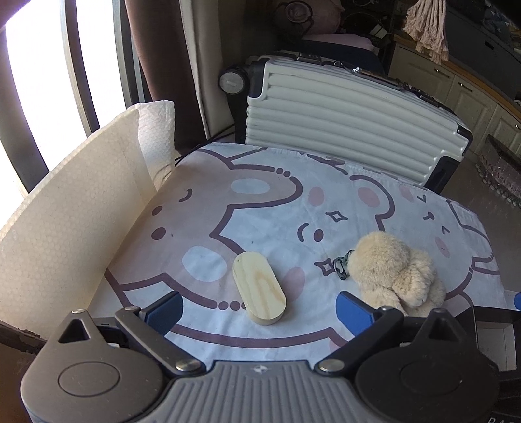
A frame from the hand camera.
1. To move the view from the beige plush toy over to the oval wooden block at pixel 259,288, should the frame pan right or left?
left
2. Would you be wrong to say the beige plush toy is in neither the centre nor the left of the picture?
no
